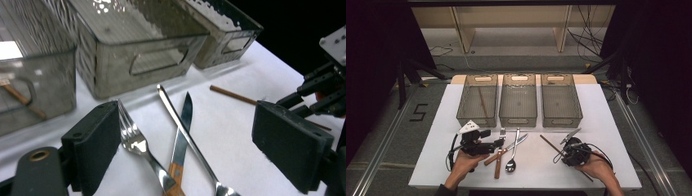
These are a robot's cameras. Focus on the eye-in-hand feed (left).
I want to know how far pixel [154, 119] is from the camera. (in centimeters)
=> Pixel [154, 119] sits about 20.9 centimeters away.
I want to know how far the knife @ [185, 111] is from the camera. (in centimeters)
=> The knife @ [185, 111] sits about 22.5 centimeters away.
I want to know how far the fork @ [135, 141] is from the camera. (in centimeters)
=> The fork @ [135, 141] sits about 17.7 centimeters away.
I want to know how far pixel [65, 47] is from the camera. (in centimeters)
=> Pixel [65, 47] sits about 14.4 centimeters away.
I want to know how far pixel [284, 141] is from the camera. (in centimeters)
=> Pixel [284, 141] sits about 7.6 centimeters away.
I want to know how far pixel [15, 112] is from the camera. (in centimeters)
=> Pixel [15, 112] sits about 13.3 centimeters away.
